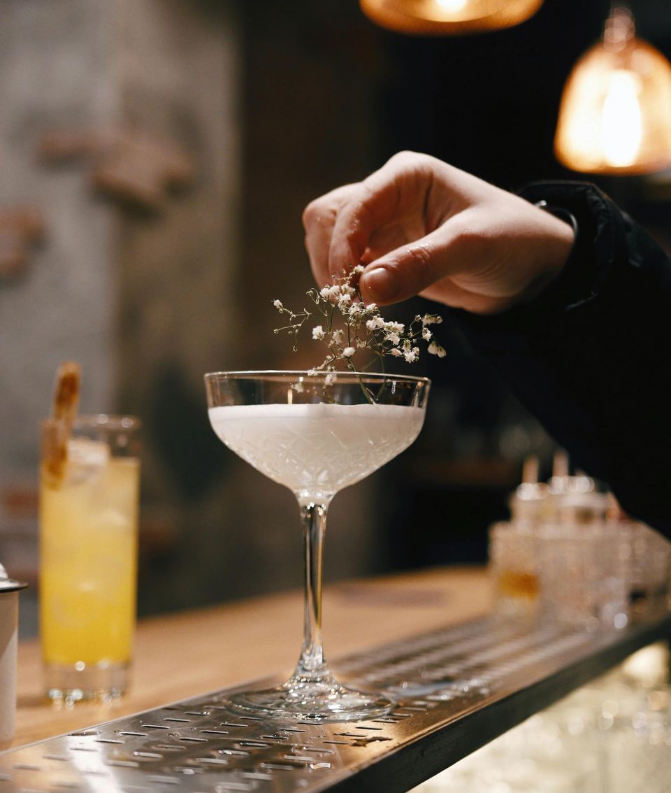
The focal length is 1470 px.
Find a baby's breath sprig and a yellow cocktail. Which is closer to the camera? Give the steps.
Baby's breath sprig: at (358, 329), depth ≈ 66.5 cm
Yellow cocktail: at (89, 561), depth ≈ 75.0 cm
Compare the depths: 66.5 < 75.0
Closer to the camera: baby's breath sprig
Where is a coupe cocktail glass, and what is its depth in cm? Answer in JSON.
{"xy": [314, 471], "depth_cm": 67.1}
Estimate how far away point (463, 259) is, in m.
0.696
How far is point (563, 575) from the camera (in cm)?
100.4
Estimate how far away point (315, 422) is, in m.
0.650
